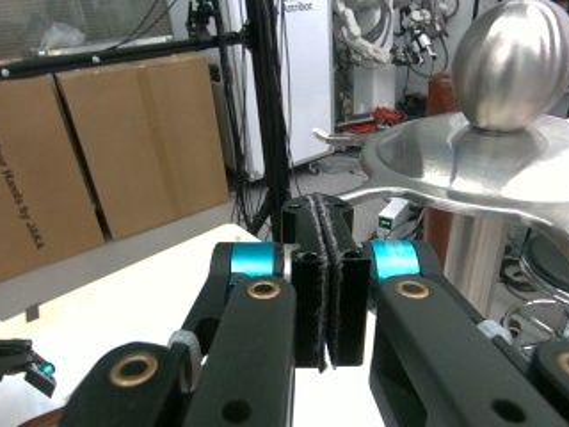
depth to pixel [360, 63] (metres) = 3.0
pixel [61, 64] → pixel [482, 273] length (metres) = 1.4
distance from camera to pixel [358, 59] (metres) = 2.9
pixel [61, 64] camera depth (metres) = 1.2
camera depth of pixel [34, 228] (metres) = 1.9
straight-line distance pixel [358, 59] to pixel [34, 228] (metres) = 2.4
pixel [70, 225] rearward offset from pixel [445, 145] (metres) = 1.9
